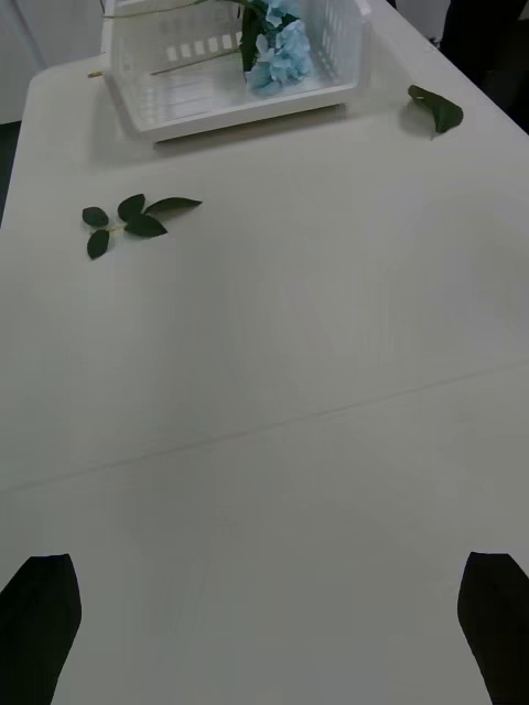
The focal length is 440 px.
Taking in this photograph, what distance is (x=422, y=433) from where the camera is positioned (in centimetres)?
36.5

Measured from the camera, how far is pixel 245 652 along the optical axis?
296mm

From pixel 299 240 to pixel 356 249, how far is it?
0.221 ft

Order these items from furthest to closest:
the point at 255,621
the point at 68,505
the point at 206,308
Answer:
the point at 206,308, the point at 68,505, the point at 255,621

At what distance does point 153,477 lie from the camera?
373mm

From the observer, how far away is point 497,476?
0.339 metres

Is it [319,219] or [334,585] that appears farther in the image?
[319,219]

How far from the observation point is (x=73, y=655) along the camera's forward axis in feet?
1.007

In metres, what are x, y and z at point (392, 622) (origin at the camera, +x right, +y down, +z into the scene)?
(0.092, 0.185, 0.295)

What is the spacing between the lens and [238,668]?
0.292m

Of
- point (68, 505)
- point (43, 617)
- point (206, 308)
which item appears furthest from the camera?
point (206, 308)

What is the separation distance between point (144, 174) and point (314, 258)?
30.3cm

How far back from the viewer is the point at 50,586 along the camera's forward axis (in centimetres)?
8.7

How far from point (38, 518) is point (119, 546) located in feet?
0.265

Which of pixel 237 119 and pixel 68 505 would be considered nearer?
pixel 68 505

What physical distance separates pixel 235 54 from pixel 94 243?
1.613ft

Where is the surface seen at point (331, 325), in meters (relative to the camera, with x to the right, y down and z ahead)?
(0.073, -0.029, 0.437)

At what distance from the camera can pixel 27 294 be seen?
1.692 feet

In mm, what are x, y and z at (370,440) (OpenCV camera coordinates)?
(95, 73, 367)

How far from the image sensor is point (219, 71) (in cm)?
74.9

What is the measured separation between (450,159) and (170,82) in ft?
1.638

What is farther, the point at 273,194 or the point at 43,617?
the point at 273,194

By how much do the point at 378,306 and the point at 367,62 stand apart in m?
0.394
